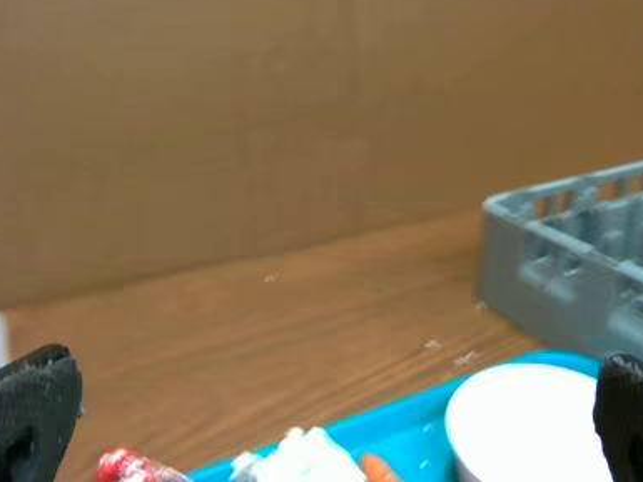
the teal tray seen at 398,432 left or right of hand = right
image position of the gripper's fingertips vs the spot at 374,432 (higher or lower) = higher
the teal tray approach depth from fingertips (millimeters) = 201
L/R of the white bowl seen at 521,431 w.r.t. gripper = right
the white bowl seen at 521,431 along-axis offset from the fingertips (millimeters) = 162
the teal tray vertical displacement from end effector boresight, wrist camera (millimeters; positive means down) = 262
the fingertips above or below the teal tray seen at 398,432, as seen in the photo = above
